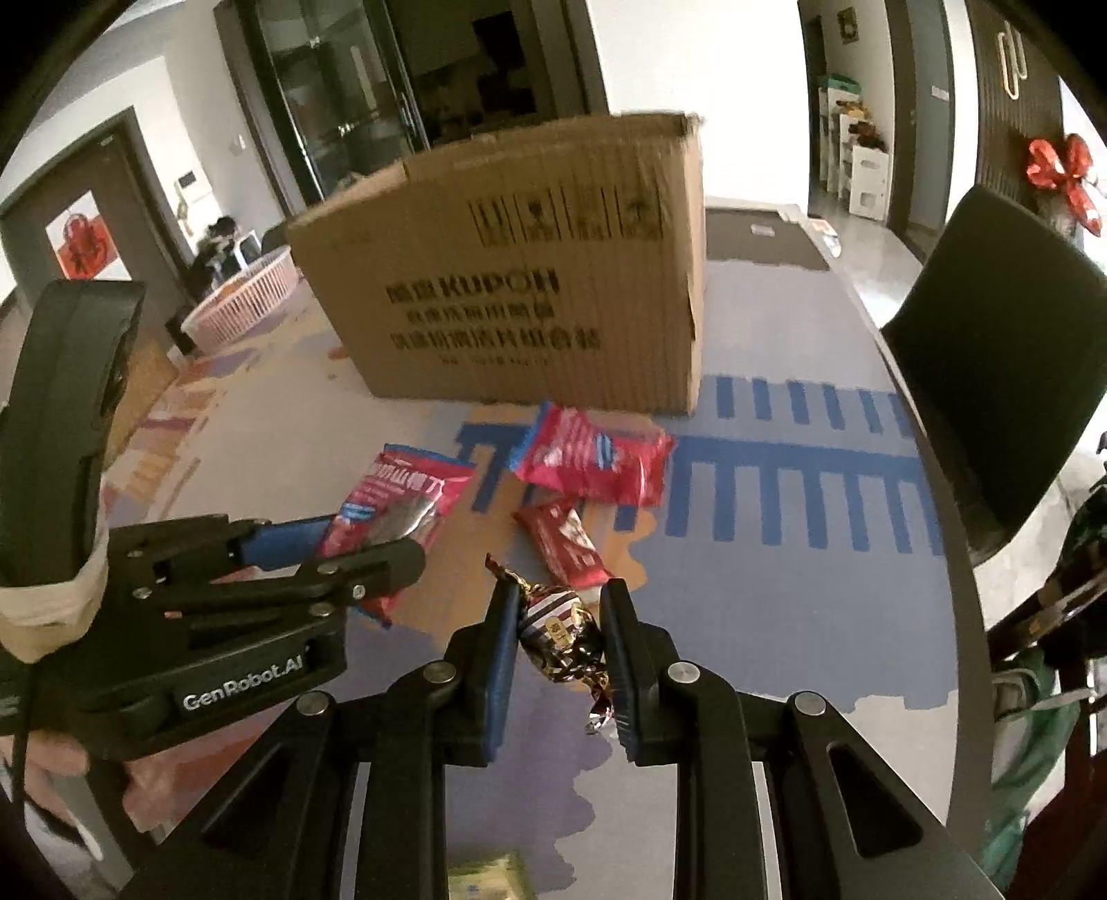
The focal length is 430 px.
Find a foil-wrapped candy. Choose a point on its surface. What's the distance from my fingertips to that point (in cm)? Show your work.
Where the fingertips would meet: pixel (563, 594), depth ≈ 12.9 cm
Foil-wrapped candy: pixel (559, 633), depth ≈ 10.6 cm
Forward = object depth − fingertip depth = 10.6 − 12.9 = -2.3 cm
Right of the fingertips ≈ -0.1 cm
Down from the fingertips ≈ 0.4 cm
Straight-line distance = √(forward² + right² + down²) = √((-2.3)² + (-0.1)² + 0.4²) = 2.3 cm
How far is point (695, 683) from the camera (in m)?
0.07
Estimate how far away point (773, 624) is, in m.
0.15
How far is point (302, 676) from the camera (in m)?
0.08
